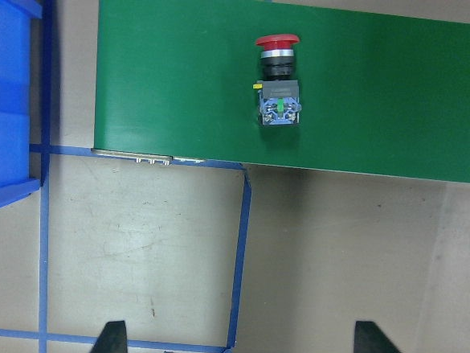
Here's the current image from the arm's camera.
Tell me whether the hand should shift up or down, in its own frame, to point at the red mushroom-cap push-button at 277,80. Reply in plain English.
Go up.
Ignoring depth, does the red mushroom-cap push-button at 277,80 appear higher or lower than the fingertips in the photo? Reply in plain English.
In the photo, the red mushroom-cap push-button at 277,80 appears higher than the fingertips.
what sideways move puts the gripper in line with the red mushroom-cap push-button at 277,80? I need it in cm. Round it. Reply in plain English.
Roughly 4 cm to the right.
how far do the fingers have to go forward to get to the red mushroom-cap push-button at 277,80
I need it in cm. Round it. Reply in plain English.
About 21 cm.
